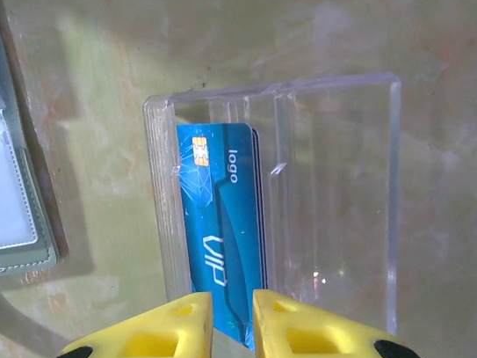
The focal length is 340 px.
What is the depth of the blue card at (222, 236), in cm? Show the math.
Physical size: about 8.5 cm
Edge pixels: (216, 123), (229, 337)
Size in the image = sqrt((229 - 216)^2 + (337 - 123)^2) = 214 px
Depth = focal length * physical size / size in the image = 340 * 8.5 / 214 = 13.5 cm
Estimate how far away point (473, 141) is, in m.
0.16
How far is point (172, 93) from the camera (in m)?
0.15
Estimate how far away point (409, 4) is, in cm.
14.8
